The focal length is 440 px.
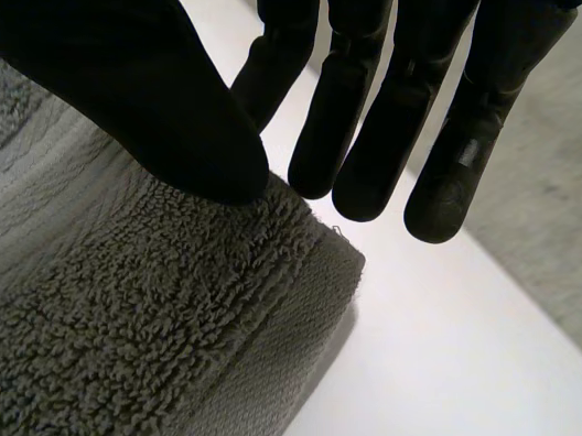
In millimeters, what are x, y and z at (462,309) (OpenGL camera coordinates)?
(166, -89, -414)

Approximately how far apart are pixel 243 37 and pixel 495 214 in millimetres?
386

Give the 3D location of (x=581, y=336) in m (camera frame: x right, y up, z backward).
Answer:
(0.361, -0.147, -0.525)

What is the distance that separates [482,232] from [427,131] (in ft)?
0.489

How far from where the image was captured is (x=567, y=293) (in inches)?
20.60

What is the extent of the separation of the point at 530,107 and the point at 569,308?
0.825 feet

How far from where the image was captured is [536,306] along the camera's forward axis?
53.4 cm

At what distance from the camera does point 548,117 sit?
0.491 m

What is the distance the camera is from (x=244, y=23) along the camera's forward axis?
581 mm

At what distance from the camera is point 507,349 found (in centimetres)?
41.7

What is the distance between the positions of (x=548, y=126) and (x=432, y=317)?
285 millimetres

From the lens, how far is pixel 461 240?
1.736 ft

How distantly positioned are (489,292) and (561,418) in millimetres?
138

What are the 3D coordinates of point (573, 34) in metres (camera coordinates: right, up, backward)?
(0.303, 0.197, -0.462)

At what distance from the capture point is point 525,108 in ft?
1.642

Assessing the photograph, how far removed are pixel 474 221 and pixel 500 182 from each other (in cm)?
6.0

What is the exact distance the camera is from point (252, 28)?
59.0 centimetres

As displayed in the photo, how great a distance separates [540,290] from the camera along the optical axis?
53.7 centimetres
